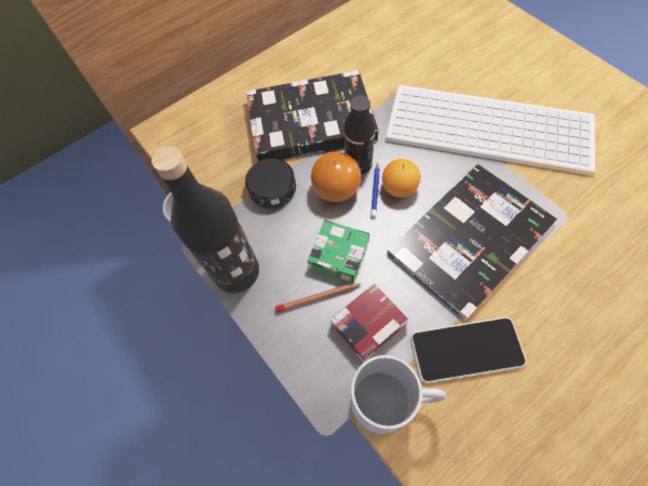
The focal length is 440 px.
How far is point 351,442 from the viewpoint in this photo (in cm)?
116.9

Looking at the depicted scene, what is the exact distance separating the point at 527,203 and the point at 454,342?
26.8cm

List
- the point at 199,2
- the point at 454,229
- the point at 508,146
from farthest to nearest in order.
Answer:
the point at 199,2, the point at 508,146, the point at 454,229

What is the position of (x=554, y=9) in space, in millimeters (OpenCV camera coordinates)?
(966, -978, 1840)

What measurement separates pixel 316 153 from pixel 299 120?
68 mm

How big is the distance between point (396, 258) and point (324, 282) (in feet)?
0.397

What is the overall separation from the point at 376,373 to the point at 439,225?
256 mm

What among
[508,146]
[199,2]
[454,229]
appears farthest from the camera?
[199,2]

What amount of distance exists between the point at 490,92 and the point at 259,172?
47.3cm

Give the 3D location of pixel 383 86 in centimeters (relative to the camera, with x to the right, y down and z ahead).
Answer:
(11.9, -30.8, 87.0)

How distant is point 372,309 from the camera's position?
0.645 meters

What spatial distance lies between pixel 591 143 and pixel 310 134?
0.491 m

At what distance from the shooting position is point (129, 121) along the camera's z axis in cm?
92.3

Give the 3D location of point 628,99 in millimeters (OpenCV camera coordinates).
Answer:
(569, -267, 823)

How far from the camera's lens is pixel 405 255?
27.34 inches

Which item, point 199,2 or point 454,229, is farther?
point 199,2

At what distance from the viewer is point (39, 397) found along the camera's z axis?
126.3cm

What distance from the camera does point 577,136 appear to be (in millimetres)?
772

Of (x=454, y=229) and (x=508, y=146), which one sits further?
(x=508, y=146)

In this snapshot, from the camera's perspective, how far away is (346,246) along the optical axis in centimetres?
69.1

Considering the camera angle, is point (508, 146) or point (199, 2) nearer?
point (508, 146)

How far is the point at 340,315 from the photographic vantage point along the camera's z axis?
64.3 centimetres

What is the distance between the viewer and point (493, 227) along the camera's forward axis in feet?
2.320
